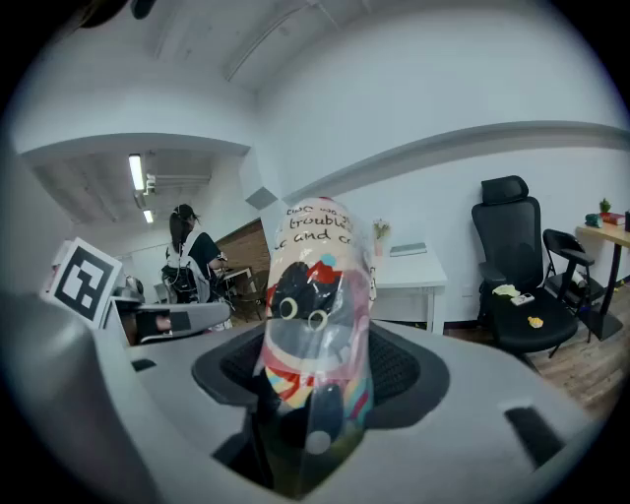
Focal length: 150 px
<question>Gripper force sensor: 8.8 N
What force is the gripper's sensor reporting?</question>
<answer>The gripper's force sensor reports 8.8 N.</answer>
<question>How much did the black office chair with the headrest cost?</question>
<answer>I can't tell the chair's price from the photo.</answer>
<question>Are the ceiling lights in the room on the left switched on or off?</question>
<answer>Switched on.</answer>
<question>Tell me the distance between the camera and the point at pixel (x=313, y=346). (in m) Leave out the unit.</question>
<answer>0.07</answer>
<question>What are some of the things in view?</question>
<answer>A plastic-wrapped item with a cartoon face, a black-and-white square marker, a person, office chairs, a white desk and plants.</answer>
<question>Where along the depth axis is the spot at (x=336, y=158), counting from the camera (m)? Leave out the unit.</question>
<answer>1.06</answer>
